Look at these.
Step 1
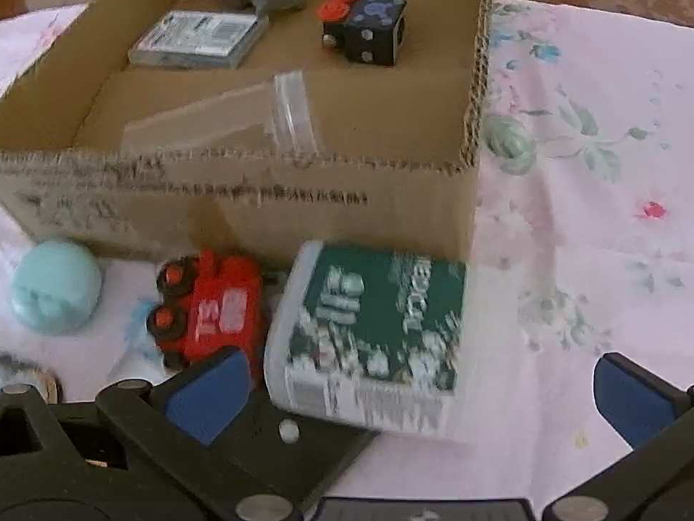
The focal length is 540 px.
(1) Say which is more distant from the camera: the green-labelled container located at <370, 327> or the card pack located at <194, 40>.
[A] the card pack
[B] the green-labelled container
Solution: [A]
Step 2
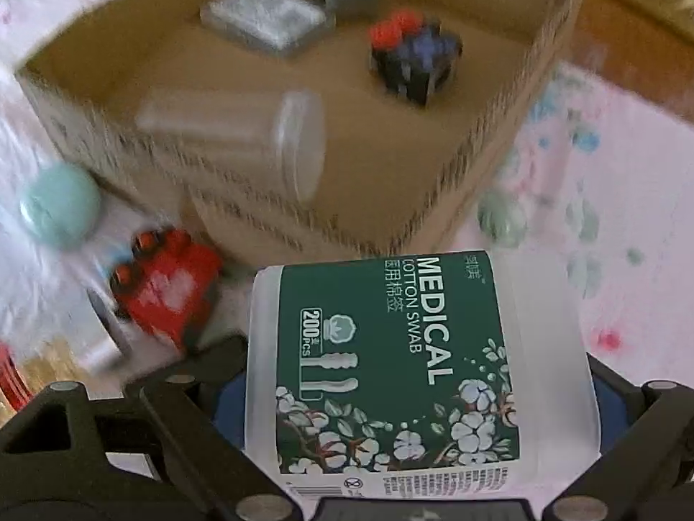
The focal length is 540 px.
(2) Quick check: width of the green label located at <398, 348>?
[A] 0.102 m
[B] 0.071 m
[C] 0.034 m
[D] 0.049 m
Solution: [D]
